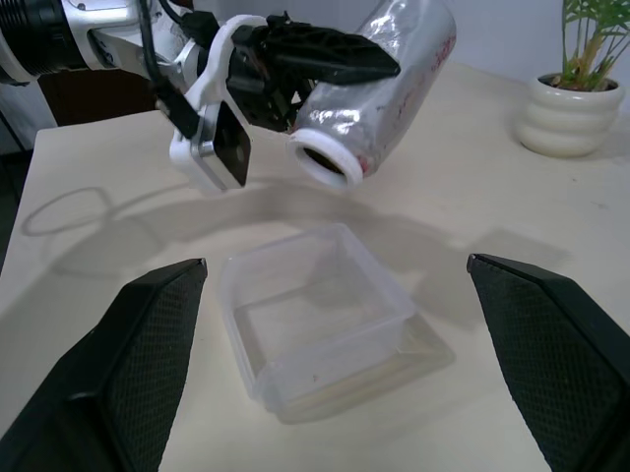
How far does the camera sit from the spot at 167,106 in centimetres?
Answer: About 19.5 cm from the camera.
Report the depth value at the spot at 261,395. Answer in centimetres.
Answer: Looks like 24.0 cm.
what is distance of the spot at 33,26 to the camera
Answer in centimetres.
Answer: About 25.2 cm from the camera.
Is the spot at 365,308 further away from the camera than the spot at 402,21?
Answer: Yes
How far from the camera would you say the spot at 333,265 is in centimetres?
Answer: I'd say 33.0 cm.
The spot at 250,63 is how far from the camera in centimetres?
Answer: Approximately 23.3 cm.
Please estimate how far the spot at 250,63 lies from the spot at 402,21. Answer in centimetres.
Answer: I'd say 8.9 cm.
